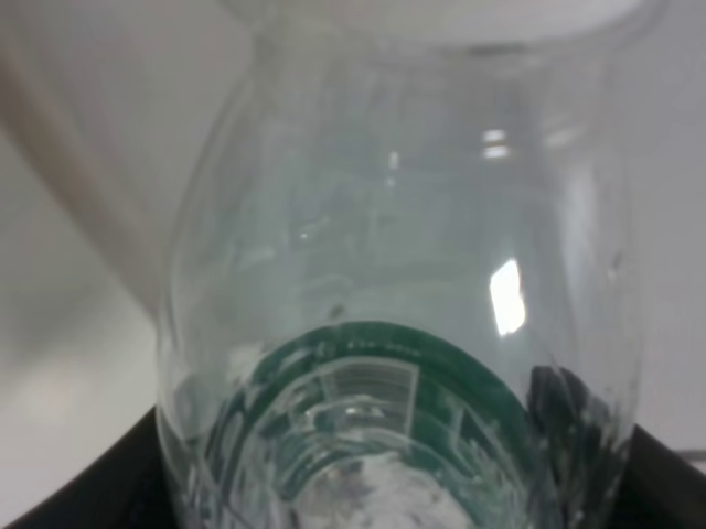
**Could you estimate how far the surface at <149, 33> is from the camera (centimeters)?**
Approximately 26 centimeters

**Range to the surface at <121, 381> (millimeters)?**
Approximately 282 millimeters

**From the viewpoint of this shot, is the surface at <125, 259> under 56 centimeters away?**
Yes

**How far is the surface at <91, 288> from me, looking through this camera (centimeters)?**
Approximately 28 centimeters

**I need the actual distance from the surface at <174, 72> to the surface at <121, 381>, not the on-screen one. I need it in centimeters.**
Approximately 13 centimeters

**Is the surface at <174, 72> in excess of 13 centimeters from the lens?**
Yes

